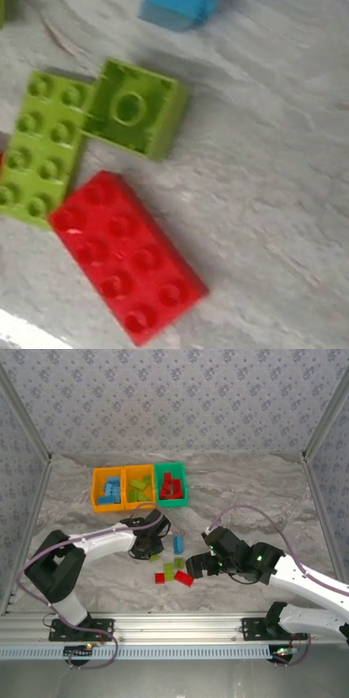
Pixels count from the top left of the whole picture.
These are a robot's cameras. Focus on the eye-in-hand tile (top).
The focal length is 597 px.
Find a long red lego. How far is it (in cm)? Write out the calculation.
Pixel: (127, 256)
Endpoints: (75, 191), (175, 320)
Size in pixels = sqrt((175 - 75)^2 + (320 - 191)^2) = 163 px
True size ≈ 6.3 cm
Distance = focal length * true size / size in pixels = 597 * 6.3 / 163 = 23.1 cm
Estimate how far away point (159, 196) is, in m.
0.246
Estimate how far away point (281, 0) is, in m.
0.237
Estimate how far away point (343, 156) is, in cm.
22.6
